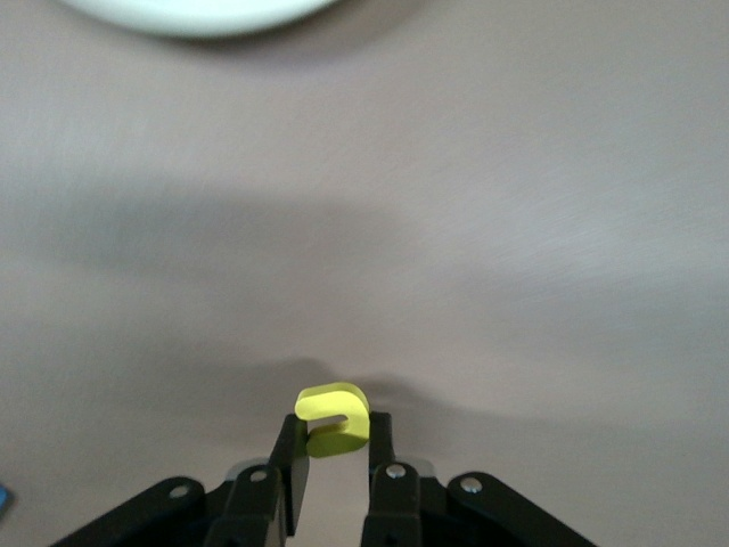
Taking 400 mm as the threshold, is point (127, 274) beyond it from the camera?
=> No.
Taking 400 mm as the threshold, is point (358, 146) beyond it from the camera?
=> No.
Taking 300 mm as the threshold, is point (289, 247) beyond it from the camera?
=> No.
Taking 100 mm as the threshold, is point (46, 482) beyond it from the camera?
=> Yes.
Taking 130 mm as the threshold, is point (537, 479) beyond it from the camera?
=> Yes.
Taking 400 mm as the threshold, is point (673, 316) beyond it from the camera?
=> No.
